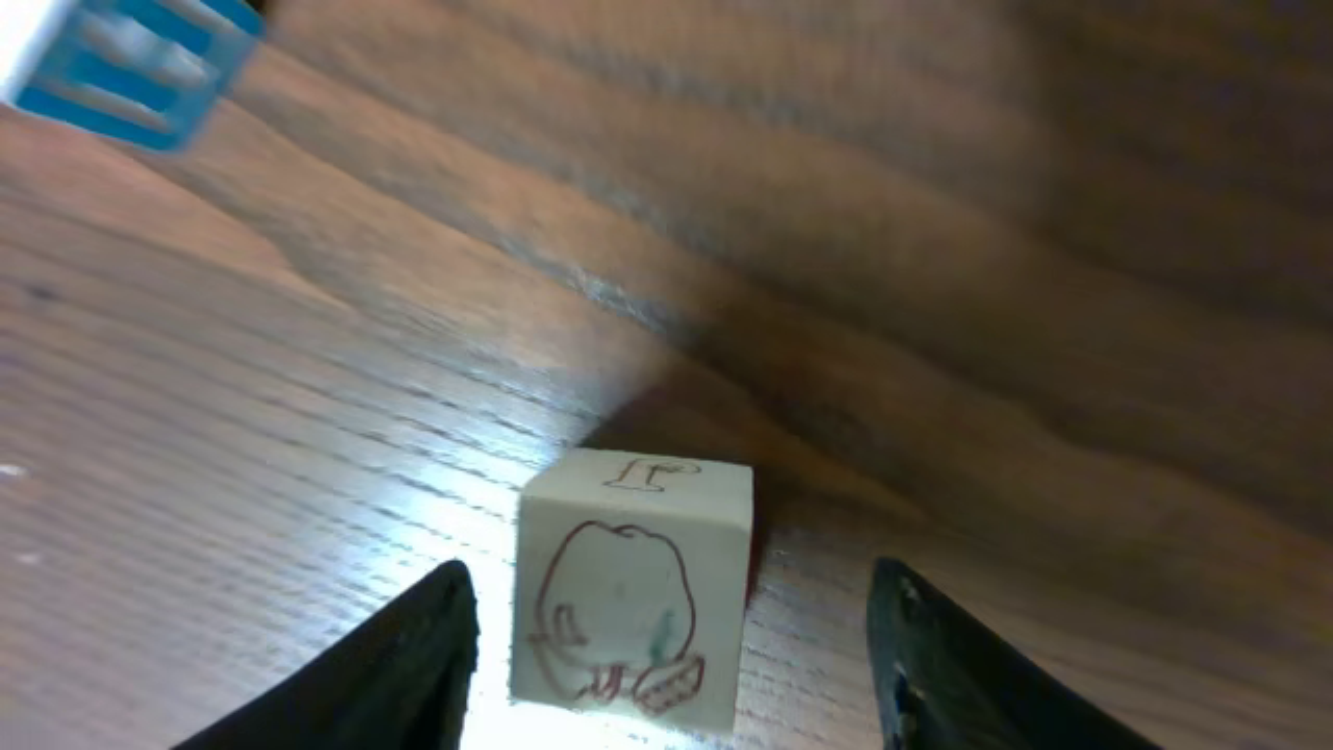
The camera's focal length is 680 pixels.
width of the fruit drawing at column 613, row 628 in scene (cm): 2.0
